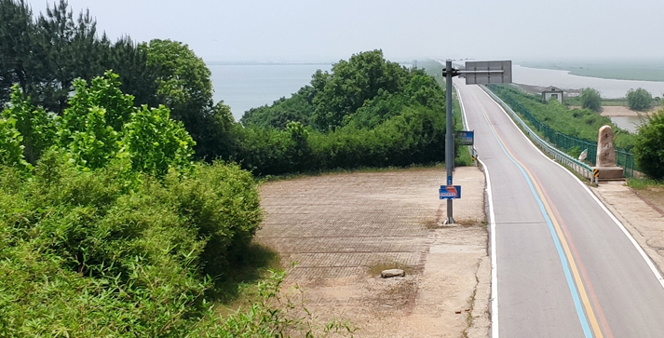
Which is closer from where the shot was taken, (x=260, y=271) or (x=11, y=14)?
(x=260, y=271)

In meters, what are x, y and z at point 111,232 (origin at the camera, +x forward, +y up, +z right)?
(15.98, -1.14, -3.84)

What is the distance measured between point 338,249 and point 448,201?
6.02 metres

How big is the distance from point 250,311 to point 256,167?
1756 inches

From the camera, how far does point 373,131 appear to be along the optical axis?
5569 centimetres

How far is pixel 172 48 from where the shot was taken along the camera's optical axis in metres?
64.3

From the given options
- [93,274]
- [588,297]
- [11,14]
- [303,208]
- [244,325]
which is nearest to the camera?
[244,325]

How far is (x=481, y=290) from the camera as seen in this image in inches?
859

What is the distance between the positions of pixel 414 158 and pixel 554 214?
2339 centimetres

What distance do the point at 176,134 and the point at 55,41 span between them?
26.2 meters

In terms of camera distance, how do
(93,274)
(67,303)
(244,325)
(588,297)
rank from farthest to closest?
(588,297), (93,274), (67,303), (244,325)

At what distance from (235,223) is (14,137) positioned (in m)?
10.2

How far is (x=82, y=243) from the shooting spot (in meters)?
15.0

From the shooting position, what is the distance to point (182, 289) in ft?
35.6

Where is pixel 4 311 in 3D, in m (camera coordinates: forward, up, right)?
(7.94, -1.25, -2.82)

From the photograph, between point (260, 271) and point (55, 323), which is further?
point (260, 271)

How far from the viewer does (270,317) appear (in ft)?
24.0

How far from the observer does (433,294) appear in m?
21.4

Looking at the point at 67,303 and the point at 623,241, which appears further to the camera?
the point at 623,241

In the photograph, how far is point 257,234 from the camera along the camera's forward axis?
3049 cm

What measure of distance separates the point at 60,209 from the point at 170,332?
8.76 meters

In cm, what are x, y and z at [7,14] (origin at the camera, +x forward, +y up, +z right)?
(5772, 951, -1991)

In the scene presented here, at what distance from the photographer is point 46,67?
186 feet
